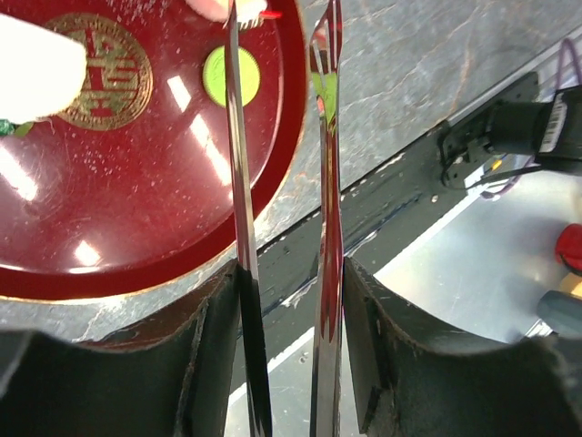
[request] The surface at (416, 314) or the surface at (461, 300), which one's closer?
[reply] The surface at (416, 314)
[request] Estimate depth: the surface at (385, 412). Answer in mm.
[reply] Approximately 79 millimeters
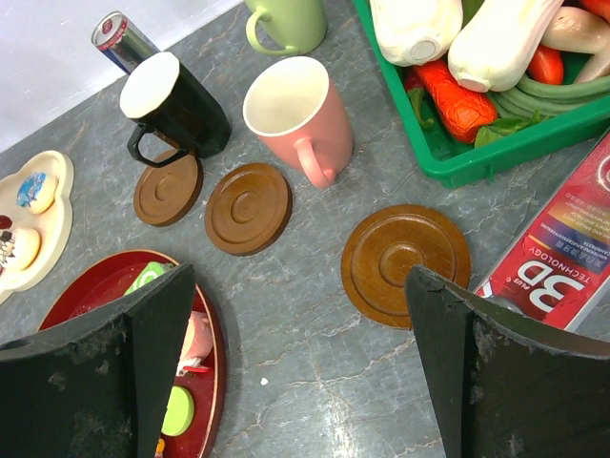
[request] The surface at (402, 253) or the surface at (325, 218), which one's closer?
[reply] The surface at (402, 253)
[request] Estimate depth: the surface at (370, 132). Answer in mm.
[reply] Approximately 393 millimeters
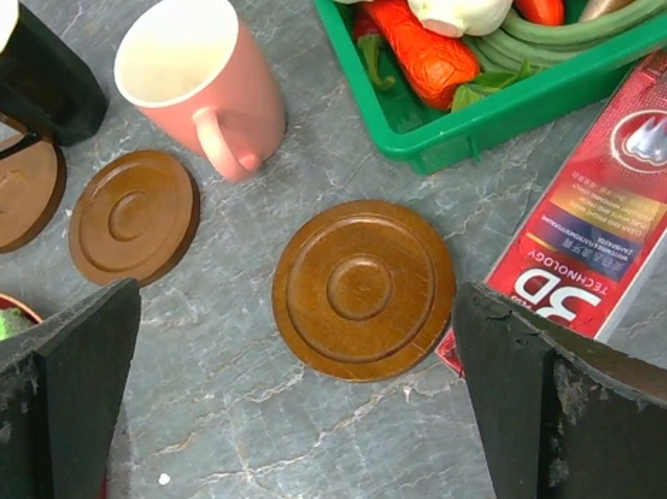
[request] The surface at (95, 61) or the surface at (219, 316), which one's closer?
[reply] The surface at (219, 316)
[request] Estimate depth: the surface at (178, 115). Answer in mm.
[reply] Approximately 307 millimeters
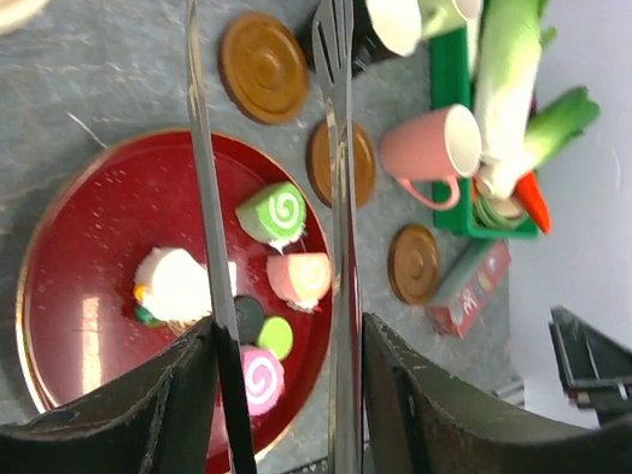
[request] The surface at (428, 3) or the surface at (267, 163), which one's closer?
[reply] The surface at (267, 163)
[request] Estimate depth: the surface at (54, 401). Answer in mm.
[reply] Approximately 324 millimeters
